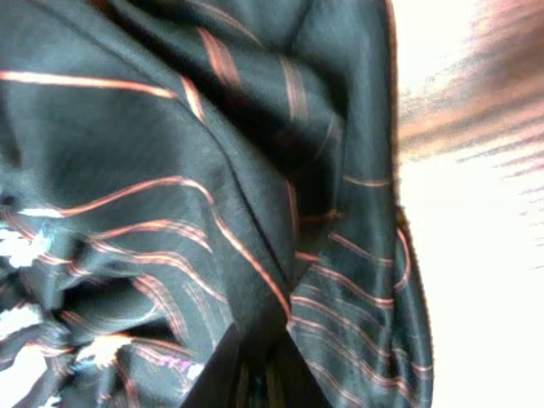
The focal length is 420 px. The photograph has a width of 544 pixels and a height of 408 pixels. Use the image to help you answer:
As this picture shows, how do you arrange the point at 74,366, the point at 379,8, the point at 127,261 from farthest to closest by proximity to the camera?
the point at 74,366, the point at 127,261, the point at 379,8

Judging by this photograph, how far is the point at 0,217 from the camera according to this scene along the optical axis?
0.142 meters

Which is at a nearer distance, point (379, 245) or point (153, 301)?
point (379, 245)

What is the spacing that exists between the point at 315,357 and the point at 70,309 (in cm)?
10.0

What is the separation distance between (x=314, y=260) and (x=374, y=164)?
3.3cm

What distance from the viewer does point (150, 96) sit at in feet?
0.347

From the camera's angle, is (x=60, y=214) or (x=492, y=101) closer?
(x=492, y=101)

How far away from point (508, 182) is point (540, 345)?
0.050 metres

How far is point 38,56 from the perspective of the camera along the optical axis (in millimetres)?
105

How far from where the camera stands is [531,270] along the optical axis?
4.27 inches

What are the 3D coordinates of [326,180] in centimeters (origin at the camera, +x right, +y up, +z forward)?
(1.4, 0.6, 10.9)

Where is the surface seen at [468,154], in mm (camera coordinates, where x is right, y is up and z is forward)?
(47, 12, 101)

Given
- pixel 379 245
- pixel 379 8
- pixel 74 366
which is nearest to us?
pixel 379 8

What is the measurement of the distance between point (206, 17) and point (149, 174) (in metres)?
0.046

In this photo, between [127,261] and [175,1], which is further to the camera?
[127,261]

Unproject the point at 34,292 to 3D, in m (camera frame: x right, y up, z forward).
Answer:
(-0.096, -0.036, 0.165)

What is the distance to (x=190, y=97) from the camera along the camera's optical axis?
0.332 feet

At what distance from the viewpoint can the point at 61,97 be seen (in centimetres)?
10.9

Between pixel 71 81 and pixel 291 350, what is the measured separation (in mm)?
87

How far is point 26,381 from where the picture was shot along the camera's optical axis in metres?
0.195

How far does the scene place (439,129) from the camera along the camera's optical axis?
0.331 feet

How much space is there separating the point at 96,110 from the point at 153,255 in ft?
0.162

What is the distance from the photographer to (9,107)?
0.111 metres
